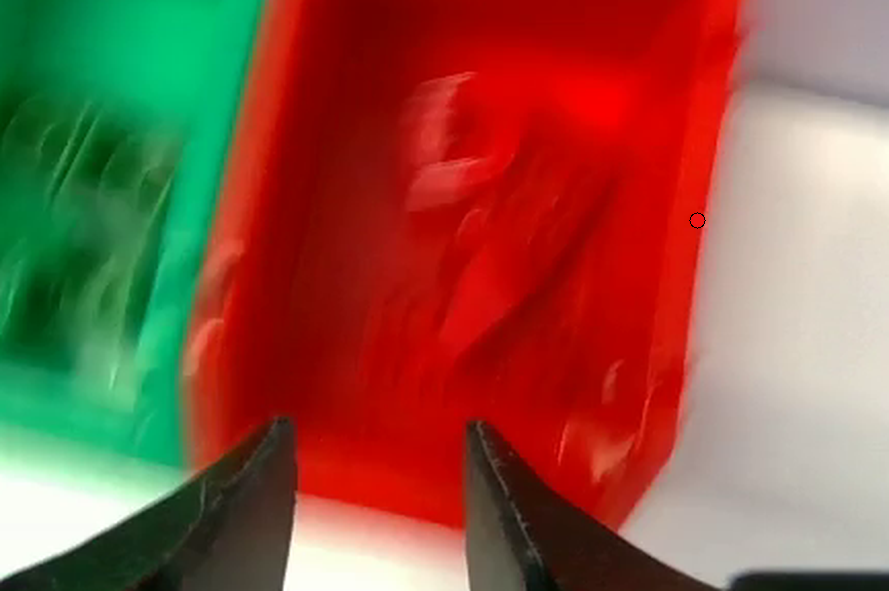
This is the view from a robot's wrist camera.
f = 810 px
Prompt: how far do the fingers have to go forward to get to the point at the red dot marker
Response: 7.3cm

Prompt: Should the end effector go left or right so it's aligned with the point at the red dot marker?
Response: right

